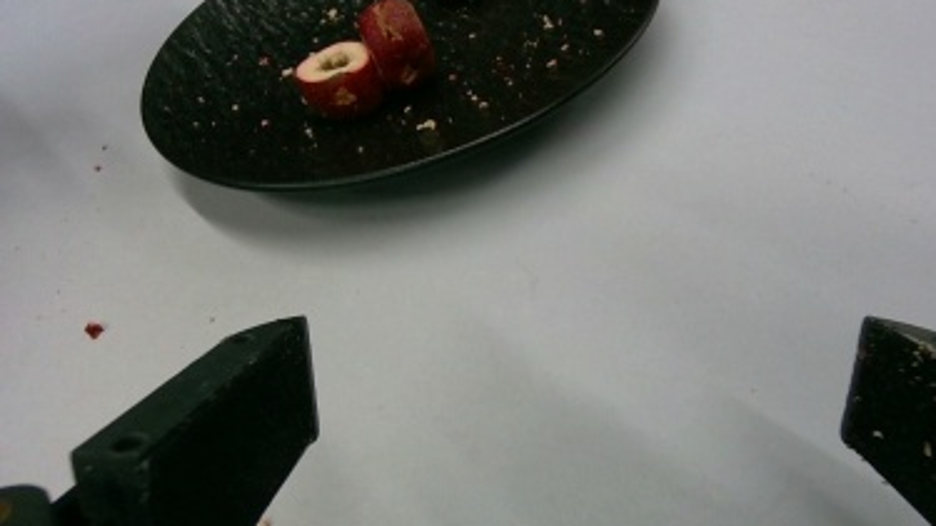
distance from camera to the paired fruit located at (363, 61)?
18.6 centimetres

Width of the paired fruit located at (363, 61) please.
2.8 centimetres

